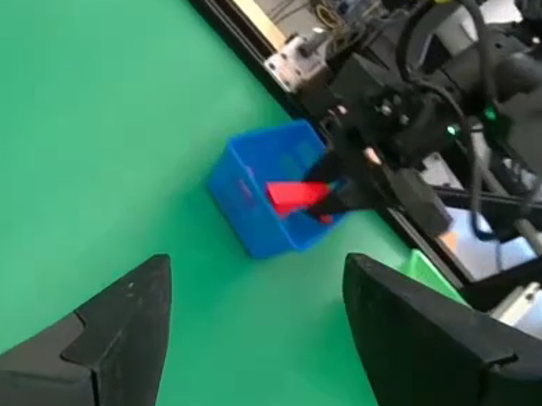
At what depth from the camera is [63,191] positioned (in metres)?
0.304

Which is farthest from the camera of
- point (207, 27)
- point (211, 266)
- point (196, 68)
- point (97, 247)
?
point (207, 27)

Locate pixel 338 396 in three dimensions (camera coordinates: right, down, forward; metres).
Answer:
(0.058, 0.170, 0.403)

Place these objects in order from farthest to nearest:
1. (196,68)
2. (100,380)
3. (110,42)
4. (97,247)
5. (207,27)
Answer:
(207,27) > (196,68) > (110,42) > (97,247) > (100,380)

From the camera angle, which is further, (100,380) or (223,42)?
(223,42)

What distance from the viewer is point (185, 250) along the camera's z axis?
0.358 meters

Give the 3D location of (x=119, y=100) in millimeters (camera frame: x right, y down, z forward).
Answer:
(-136, -92, 389)

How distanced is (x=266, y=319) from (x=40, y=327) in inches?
7.54

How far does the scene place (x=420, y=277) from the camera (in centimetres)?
51.1

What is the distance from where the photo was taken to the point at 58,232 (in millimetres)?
287

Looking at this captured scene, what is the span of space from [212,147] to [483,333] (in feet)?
1.305

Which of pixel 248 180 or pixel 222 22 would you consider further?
pixel 222 22

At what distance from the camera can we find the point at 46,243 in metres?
0.276

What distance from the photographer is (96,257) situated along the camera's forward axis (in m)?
0.298

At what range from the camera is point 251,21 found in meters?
0.633

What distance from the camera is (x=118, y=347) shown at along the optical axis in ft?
0.210

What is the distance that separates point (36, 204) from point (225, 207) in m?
0.170

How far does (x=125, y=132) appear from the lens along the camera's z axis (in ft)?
1.227

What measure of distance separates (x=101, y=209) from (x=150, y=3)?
0.960 feet

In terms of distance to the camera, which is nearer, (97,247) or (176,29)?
(97,247)

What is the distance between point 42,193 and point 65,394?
280 millimetres

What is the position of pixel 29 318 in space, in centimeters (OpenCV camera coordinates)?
(-14.2, 6.8, 24.7)

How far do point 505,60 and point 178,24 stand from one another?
0.348 m
